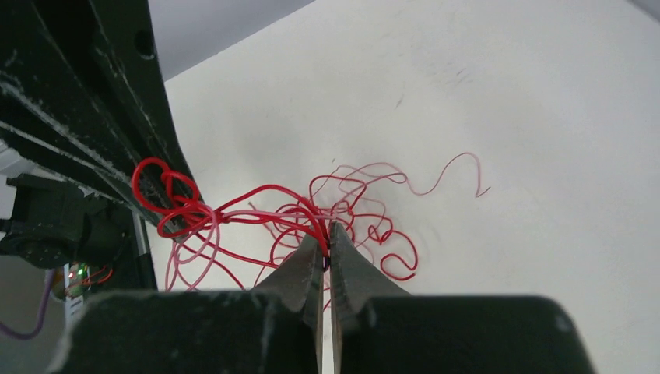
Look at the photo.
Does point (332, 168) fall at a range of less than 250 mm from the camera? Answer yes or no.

No.

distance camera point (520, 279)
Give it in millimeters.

338 mm.

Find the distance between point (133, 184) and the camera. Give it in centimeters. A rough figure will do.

13 cm.

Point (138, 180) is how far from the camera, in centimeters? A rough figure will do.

13 cm.

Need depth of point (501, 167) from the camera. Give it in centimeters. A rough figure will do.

39 cm.

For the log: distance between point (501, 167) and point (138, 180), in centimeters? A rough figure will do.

37 cm.

